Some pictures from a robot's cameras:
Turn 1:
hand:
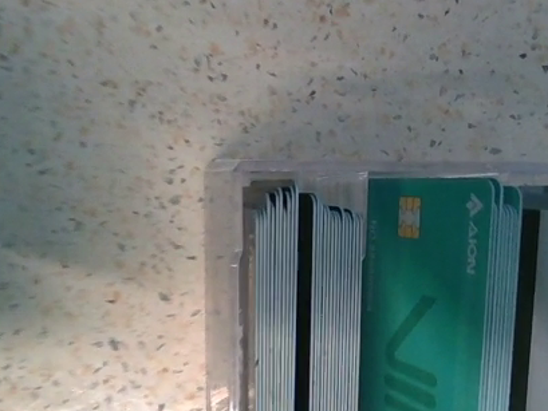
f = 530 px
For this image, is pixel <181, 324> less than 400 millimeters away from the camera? yes
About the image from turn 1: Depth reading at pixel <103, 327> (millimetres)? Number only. 193
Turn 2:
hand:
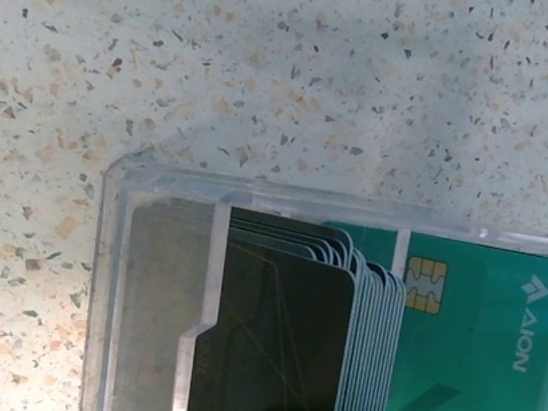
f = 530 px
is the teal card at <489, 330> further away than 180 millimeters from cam no
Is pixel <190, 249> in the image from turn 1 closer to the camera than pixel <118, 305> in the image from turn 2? no
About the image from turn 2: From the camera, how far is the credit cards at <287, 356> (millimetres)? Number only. 83
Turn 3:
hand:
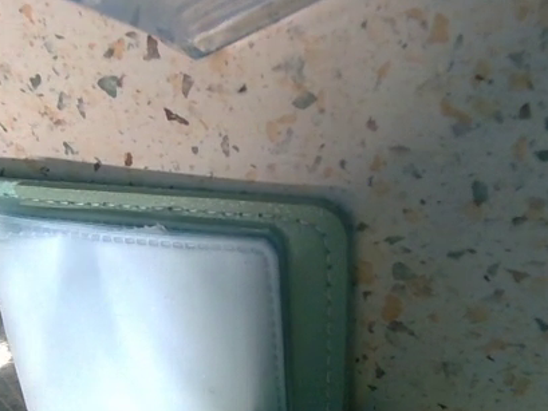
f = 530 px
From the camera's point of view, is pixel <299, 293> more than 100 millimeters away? no
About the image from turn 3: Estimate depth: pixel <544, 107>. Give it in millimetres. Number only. 61
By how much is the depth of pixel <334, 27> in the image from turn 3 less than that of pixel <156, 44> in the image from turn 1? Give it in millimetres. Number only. 119
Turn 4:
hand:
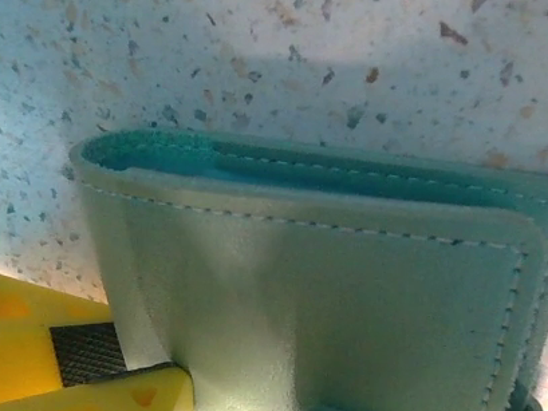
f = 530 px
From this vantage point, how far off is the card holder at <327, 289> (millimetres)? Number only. 75
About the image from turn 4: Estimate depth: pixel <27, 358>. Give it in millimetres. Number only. 99
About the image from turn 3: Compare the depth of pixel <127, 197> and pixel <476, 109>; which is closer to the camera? pixel <476, 109>
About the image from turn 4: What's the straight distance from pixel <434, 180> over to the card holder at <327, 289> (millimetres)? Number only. 23
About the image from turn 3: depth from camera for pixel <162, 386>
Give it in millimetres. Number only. 97
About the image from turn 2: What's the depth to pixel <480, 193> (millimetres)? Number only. 162
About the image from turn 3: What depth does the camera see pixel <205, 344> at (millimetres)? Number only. 90
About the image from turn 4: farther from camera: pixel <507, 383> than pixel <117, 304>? no
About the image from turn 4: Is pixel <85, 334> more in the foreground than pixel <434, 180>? no
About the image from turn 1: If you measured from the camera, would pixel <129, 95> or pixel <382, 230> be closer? pixel <382, 230>
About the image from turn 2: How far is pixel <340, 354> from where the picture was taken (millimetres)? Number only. 79
